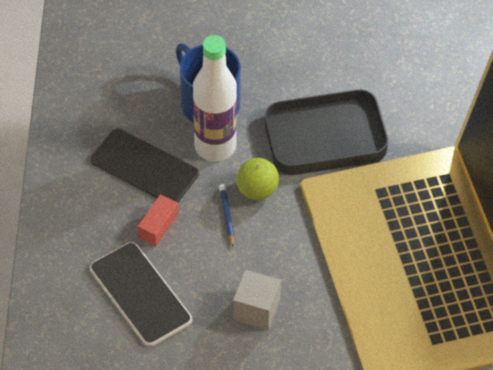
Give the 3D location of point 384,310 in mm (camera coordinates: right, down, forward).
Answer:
(188, 170, 2684)

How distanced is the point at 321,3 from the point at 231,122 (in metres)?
0.326

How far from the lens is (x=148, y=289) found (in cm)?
270.4

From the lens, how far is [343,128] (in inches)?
112.97

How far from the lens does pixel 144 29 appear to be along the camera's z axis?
2976 millimetres

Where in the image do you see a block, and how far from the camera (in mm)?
[158, 220], 2743 mm

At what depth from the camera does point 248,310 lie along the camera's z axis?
8.708 ft

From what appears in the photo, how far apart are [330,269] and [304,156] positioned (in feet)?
0.659

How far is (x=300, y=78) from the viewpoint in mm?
2925

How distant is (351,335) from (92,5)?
27.29 inches

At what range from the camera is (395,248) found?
2.741 meters

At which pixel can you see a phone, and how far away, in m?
(140,294), 2.700 m

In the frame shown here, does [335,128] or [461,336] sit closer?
[461,336]

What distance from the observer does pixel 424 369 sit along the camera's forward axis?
8.633 ft

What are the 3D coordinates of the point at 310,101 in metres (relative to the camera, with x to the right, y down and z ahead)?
(0.093, -0.122, 2.882)

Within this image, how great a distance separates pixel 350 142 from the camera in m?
2.855

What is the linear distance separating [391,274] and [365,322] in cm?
8.7
